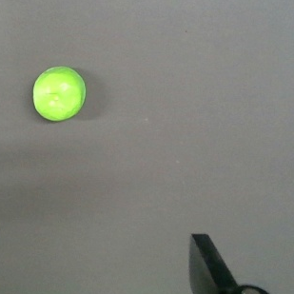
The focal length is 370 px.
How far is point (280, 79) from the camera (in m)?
0.57
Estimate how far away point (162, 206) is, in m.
0.61
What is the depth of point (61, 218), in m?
0.61
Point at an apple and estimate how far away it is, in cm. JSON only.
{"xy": [59, 93], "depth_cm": 50.0}
